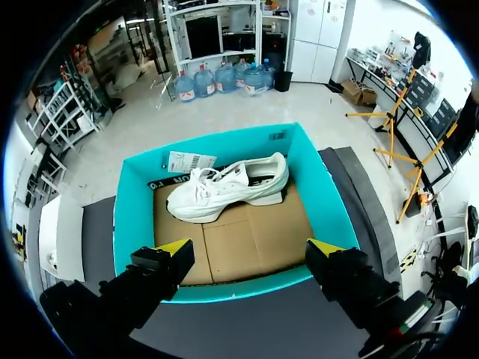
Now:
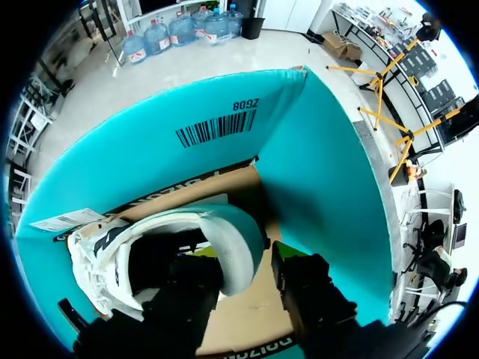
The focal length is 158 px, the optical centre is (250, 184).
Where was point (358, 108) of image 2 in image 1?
[374, 150]
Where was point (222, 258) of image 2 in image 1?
[277, 161]
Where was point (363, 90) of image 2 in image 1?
[379, 133]
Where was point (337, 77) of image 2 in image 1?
[355, 123]
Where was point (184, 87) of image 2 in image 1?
[273, 125]
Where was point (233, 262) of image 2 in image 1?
[280, 161]
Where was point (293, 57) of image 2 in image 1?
[317, 108]
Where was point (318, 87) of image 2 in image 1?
[298, 126]
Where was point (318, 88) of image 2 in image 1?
[298, 126]
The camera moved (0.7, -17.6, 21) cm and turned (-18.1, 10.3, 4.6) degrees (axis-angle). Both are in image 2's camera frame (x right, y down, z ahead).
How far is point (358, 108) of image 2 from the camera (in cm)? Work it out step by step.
In image 1: (374, 150)
Lens distortion: too large to triangulate
Estimated depth ≈ 131.5 cm
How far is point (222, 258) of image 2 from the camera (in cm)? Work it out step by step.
In image 1: (277, 161)
Lens distortion: too large to triangulate
Estimated depth ≈ 6.9 cm
